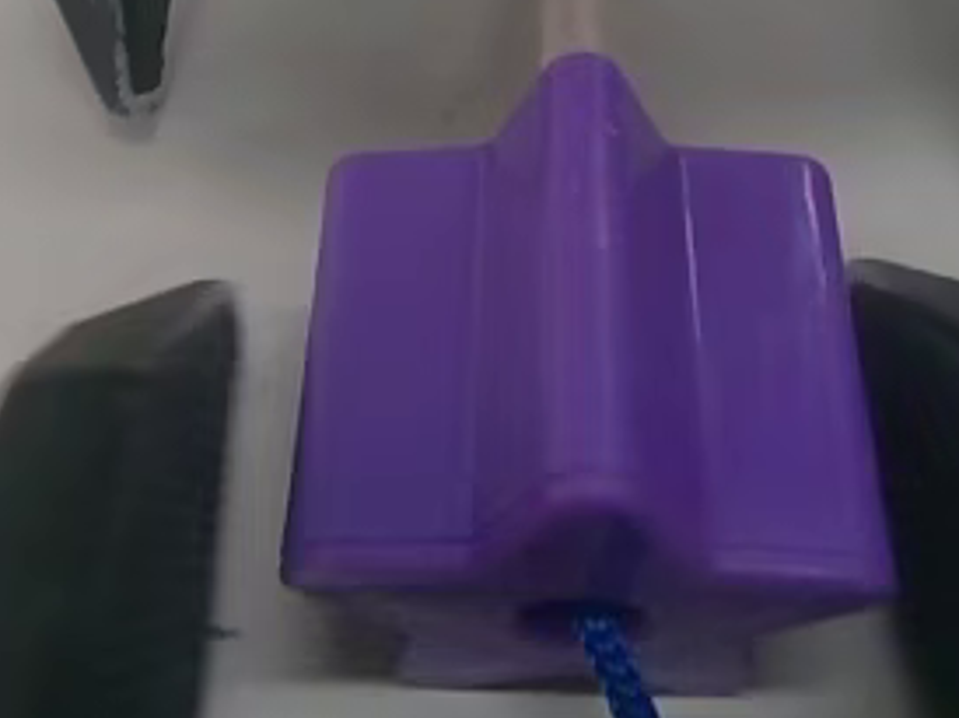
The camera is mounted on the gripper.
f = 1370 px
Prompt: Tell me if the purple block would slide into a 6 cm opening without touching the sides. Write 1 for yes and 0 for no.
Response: 1

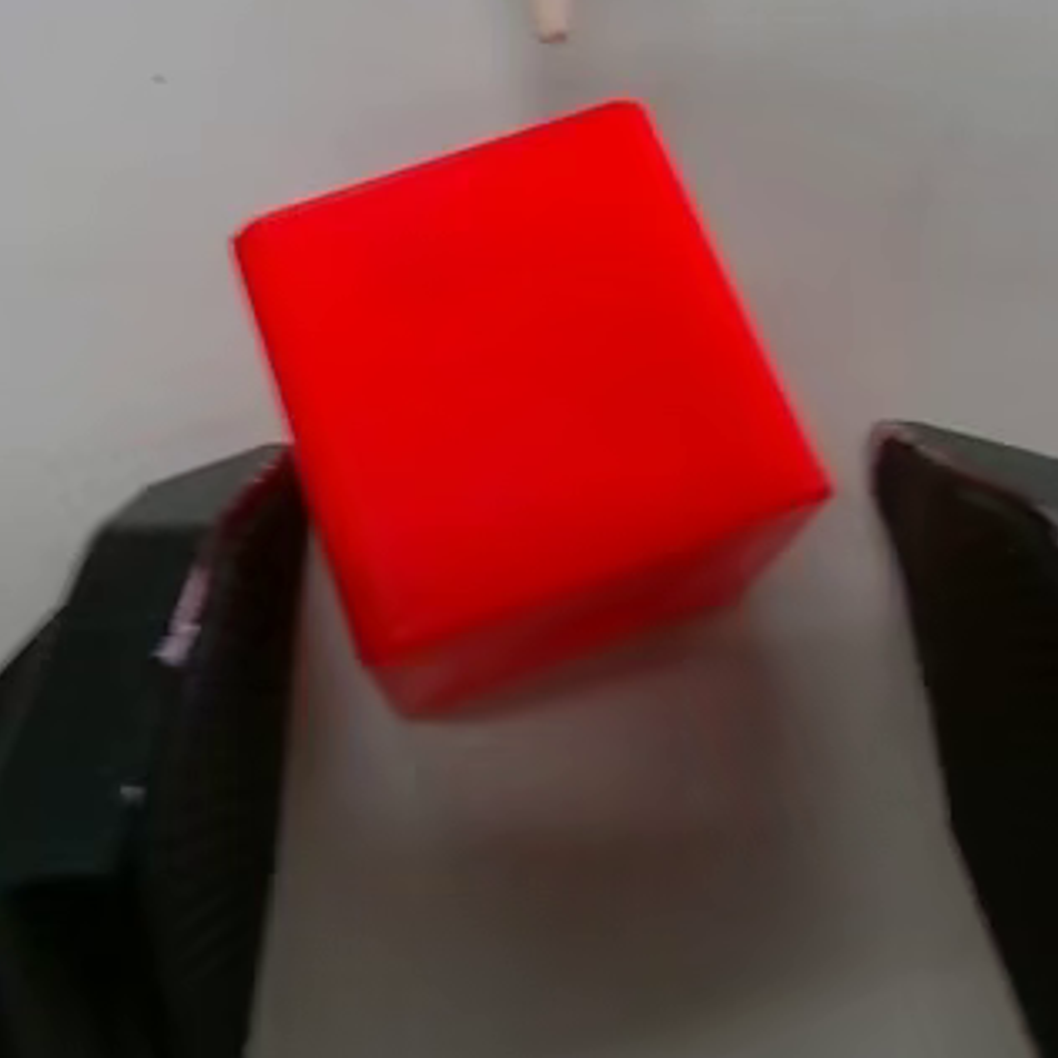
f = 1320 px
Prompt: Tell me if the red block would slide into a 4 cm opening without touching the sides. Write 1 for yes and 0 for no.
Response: 1

